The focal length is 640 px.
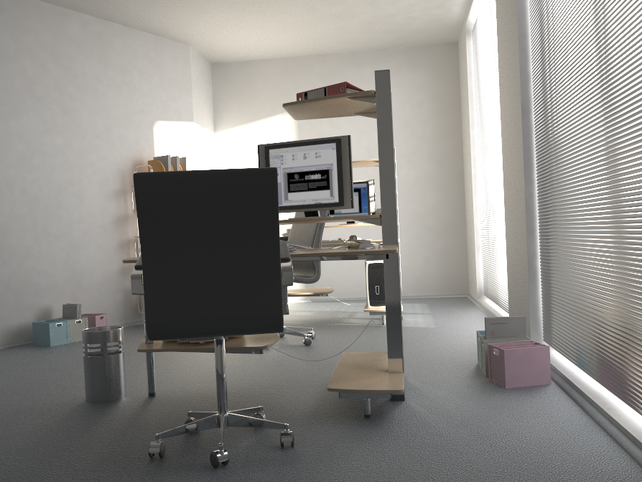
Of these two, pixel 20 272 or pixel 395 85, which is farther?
pixel 395 85

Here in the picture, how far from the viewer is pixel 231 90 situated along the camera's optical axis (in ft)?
25.8

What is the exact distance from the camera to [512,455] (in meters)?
2.24

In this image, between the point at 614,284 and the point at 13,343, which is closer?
the point at 614,284

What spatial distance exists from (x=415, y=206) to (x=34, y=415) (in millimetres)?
5360

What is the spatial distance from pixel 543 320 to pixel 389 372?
1.37 meters

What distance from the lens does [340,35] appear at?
23.1ft

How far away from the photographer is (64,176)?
5.73m

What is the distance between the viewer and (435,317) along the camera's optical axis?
5831 mm

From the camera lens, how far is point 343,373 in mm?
3035

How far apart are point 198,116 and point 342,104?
4.40m

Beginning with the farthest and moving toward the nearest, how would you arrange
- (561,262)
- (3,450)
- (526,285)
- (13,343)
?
(13,343), (526,285), (561,262), (3,450)

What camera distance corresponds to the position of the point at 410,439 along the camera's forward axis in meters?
2.45

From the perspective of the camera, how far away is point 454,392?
3131mm

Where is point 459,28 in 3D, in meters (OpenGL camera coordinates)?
(1.51, 2.32, -7.03)

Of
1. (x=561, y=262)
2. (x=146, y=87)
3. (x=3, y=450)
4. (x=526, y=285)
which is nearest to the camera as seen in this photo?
(x=3, y=450)

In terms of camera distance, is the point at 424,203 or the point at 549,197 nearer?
the point at 549,197

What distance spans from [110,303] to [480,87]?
4146mm

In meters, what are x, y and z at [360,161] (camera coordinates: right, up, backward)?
(0.36, 0.73, -5.87)

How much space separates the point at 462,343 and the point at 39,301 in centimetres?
359

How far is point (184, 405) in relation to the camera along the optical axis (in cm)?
311

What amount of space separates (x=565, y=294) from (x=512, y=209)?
1.18 meters

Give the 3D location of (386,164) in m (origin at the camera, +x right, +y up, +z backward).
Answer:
(0.31, 0.36, -3.01)
